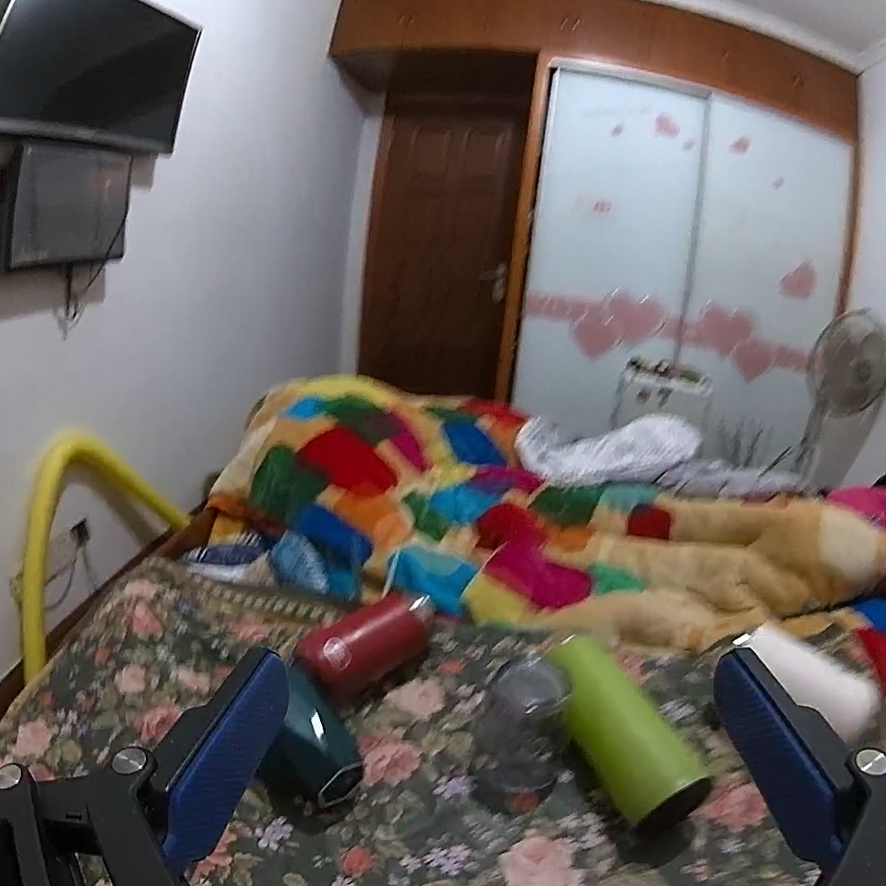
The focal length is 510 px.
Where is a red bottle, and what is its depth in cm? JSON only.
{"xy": [387, 634], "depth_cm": 40.7}
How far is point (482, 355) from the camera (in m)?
2.814
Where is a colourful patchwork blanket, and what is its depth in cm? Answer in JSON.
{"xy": [415, 492], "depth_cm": 90.9}
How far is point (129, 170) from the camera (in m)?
0.816
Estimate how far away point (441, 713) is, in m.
0.395
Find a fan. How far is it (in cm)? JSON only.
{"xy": [853, 364], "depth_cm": 152.2}
